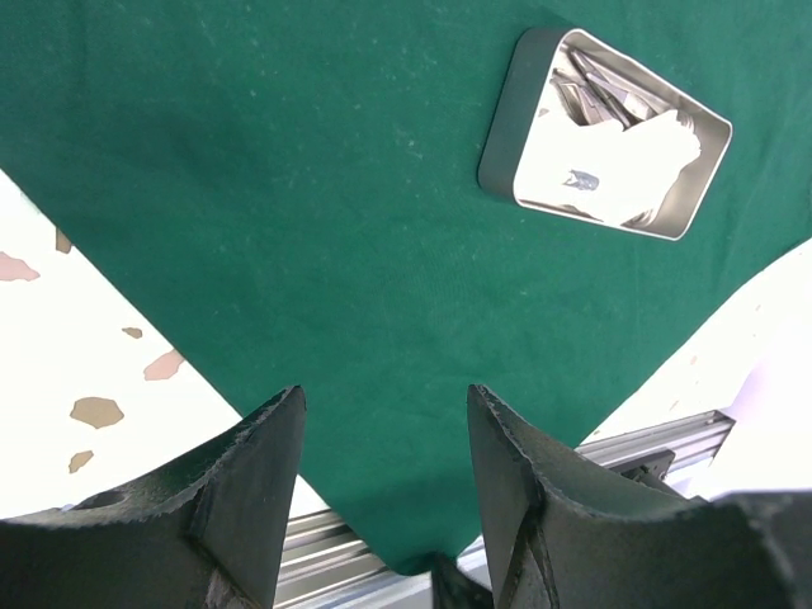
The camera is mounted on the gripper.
the cloth at x=258, y=161 distance from fingertips: 118 millimeters
